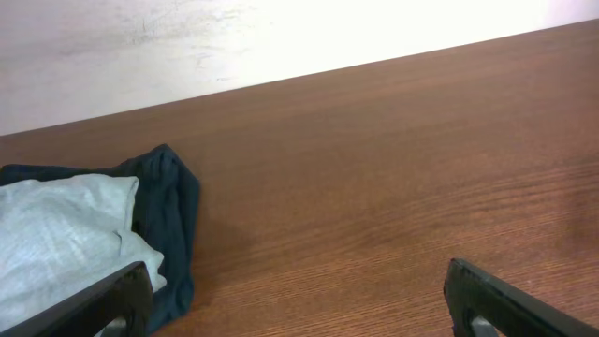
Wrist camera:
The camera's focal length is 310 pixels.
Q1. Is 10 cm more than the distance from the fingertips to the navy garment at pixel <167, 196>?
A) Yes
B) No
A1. B

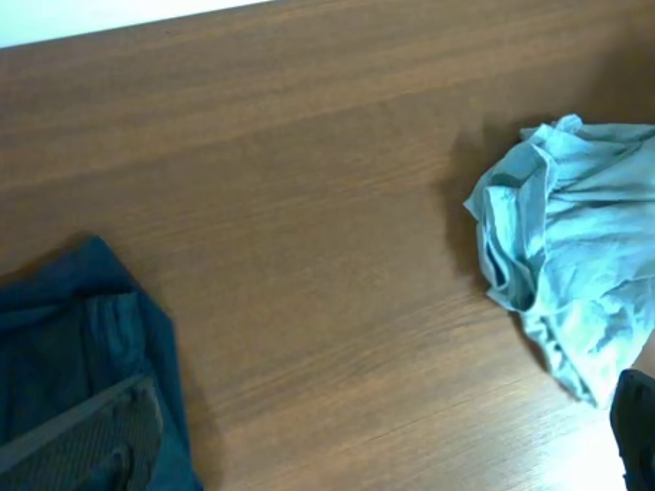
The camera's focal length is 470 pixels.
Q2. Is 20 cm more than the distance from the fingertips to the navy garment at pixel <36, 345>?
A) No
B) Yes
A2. A

